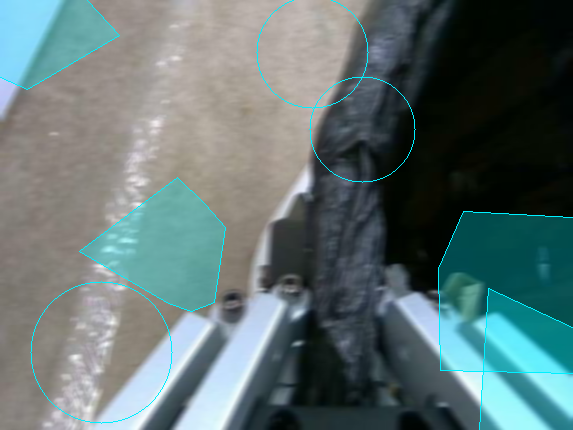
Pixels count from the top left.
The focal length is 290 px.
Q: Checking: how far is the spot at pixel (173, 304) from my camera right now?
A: 14.2 inches
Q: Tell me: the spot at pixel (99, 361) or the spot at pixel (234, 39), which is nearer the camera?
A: the spot at pixel (99, 361)
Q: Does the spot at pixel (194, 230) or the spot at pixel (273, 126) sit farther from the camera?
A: the spot at pixel (273, 126)
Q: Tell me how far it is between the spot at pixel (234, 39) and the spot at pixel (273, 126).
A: 5.8 inches
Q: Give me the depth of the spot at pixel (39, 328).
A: 12.6 inches
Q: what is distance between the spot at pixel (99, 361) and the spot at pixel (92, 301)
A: 2.1 inches
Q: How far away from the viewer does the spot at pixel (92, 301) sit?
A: 13.4 inches
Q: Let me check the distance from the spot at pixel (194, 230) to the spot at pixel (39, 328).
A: 7.3 inches
